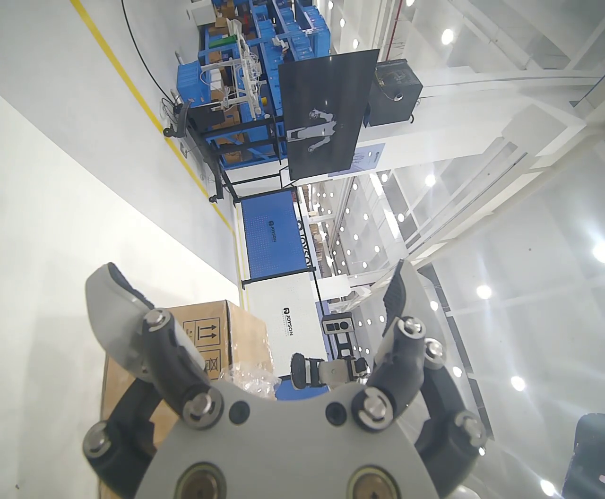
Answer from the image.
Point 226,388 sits 0.06 m from the camera.
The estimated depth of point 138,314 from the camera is 0.08 m.
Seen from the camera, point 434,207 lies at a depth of 4.74 m.
